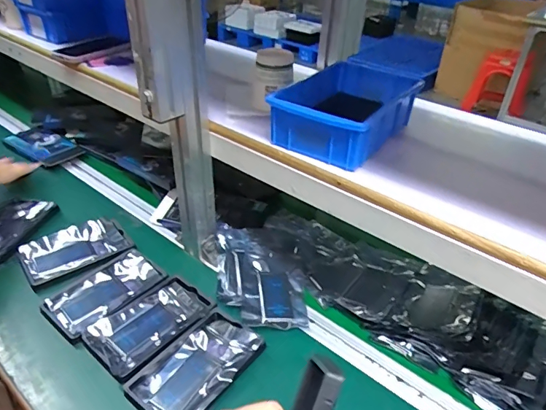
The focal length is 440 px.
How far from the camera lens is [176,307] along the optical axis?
61.6 centimetres

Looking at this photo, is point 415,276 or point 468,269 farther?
point 415,276

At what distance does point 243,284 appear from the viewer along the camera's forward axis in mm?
642

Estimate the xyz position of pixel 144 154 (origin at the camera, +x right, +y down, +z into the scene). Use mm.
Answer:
(-260, -103, 885)

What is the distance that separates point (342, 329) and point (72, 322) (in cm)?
36.9

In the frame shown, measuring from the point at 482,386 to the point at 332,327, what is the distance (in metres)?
0.195

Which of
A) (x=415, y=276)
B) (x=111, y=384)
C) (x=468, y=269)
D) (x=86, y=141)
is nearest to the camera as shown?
(x=468, y=269)

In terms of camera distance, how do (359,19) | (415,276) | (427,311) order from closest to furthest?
1. (427,311)
2. (415,276)
3. (359,19)

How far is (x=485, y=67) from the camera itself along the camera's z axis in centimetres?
254.9

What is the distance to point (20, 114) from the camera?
142.4 centimetres

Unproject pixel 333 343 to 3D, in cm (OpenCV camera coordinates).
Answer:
(8.1, 18.5, 58.3)

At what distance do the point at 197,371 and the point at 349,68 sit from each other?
464mm

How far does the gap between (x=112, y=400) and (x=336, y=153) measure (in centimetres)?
38.5

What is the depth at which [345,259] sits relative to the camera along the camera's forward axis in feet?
2.303

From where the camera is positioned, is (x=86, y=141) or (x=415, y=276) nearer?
(x=415, y=276)

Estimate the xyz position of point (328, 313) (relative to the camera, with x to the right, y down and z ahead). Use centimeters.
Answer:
(7.9, 15.5, 62.6)

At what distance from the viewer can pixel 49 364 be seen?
21.49 inches

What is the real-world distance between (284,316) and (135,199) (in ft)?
1.572

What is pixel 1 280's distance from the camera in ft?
2.144

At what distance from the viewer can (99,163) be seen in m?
0.935

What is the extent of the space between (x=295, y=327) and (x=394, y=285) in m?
0.165

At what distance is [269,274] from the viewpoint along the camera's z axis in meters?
0.669

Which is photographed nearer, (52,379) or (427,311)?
(52,379)
